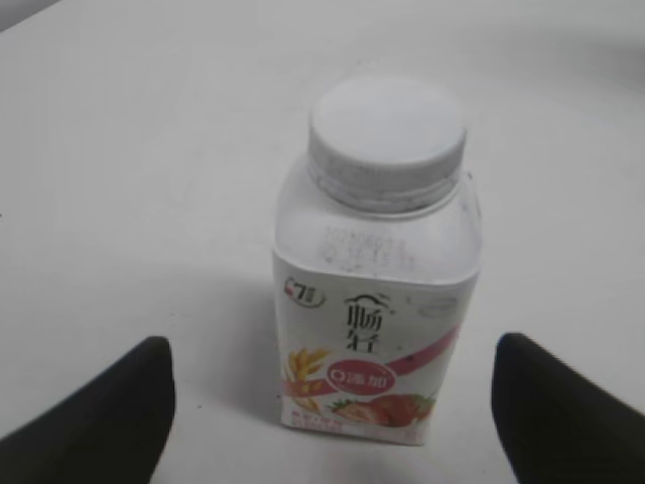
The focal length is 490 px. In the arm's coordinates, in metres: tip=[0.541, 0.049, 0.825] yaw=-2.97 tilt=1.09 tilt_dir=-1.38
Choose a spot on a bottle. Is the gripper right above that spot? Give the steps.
Bottle: at (375, 323)
Spot straight below the gripper: (337, 462)
Gap right in the picture ~ 0.011 m
Gap up in the picture ~ 0.012 m
Picture right, in the arm's axes = (cos(yaw), sin(yaw)) = (cos(-2.97), sin(-2.97)) = (-0.985, -0.171)
Picture up, in the arm's axes = (-sin(yaw), cos(yaw)) = (0.171, -0.985)
Move = gap right * picture right + gap up * picture up = 0.011 * (-0.985, -0.171) + 0.012 * (0.171, -0.985) = (-0.009, -0.014) m
New position = tip + move = (0.541, 0.049) + (-0.009, -0.014) = (0.532, 0.035) m
Length of the move = sqrt((-0.009)**2 + (-0.014)**2) = 0.017 m
Lined up (within 0.02 m)? 0.017 < 0.02, so yes
